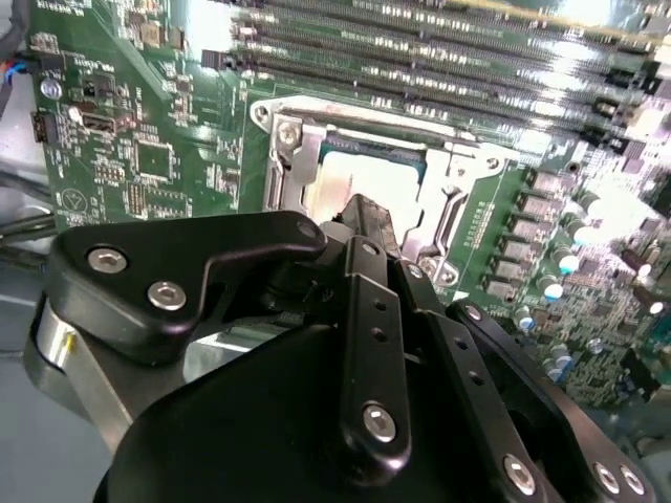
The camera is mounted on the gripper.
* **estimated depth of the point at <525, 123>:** 15.8 cm
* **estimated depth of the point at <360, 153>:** 16.5 cm
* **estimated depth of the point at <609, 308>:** 19.4 cm
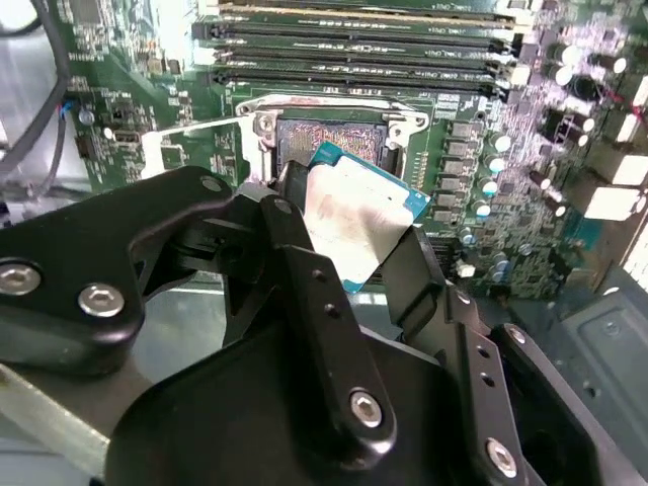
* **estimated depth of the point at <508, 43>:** 18.8 cm
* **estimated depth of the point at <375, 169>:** 14.7 cm
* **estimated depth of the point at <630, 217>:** 21.4 cm
